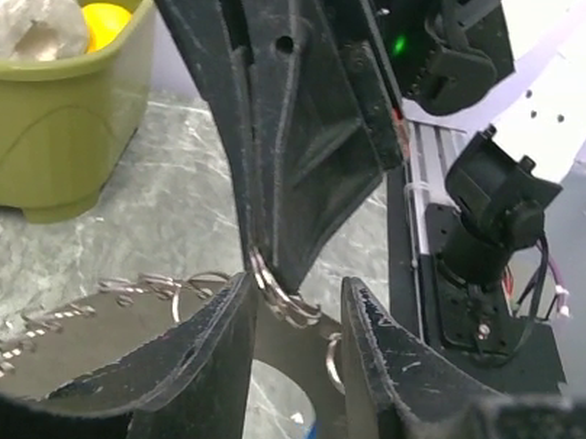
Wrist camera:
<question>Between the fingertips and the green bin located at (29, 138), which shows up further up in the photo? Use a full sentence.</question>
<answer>In the photo, the green bin located at (29, 138) appears further up.</answer>
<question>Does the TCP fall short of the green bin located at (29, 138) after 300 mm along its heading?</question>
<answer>no</answer>
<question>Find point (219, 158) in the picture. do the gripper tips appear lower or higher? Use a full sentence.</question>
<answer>The gripper tips are lower in the picture.</answer>
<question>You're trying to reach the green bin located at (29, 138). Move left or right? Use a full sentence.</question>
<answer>With respect to the fingers, the green bin located at (29, 138) is located on the left.</answer>
